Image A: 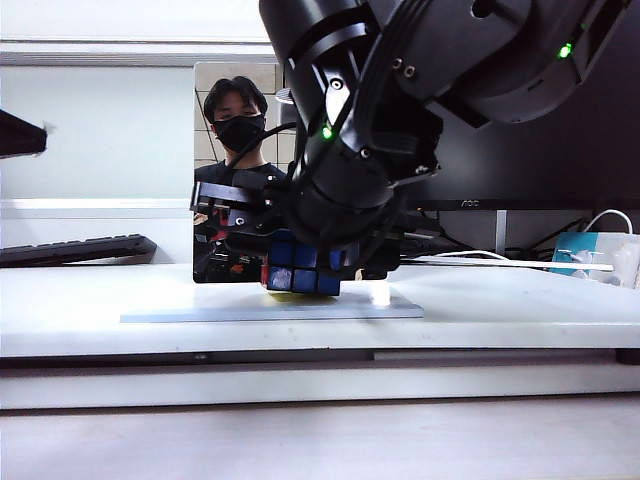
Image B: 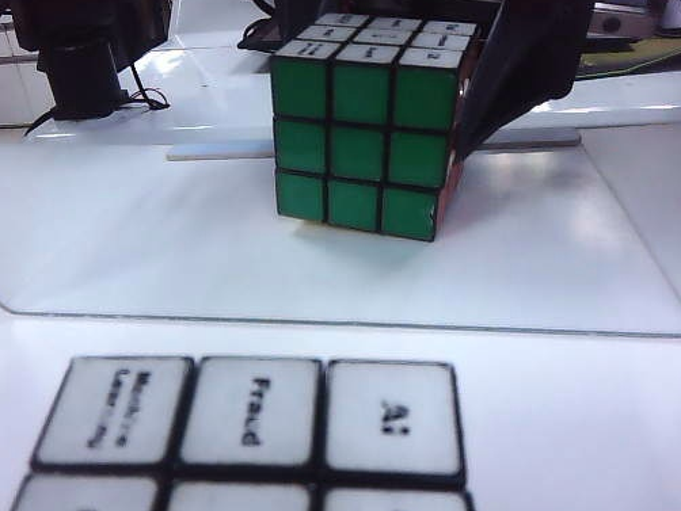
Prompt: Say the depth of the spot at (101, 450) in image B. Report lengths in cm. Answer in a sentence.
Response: The scene depth at the spot at (101, 450) in image B is 8.0 cm.

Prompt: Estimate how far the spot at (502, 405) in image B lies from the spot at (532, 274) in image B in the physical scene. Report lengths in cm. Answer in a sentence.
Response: Taking depth into account, the spot at (532, 274) in image B and the spot at (502, 405) in image B are 4.2 cm apart.

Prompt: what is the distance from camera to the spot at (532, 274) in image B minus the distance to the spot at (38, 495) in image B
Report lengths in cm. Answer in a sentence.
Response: The range offset of the spot at (532, 274) in image B beyond the spot at (38, 495) in image B is 9.4 cm.

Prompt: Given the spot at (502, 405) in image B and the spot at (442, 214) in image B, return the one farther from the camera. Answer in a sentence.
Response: Between the spot at (502, 405) in image B and the spot at (442, 214) in image B, the object deeper in the scene is the spot at (442, 214) in image B.

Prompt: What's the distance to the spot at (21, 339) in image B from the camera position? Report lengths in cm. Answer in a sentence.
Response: The camera sees the spot at (21, 339) in image B at a depth of 17.9 cm.

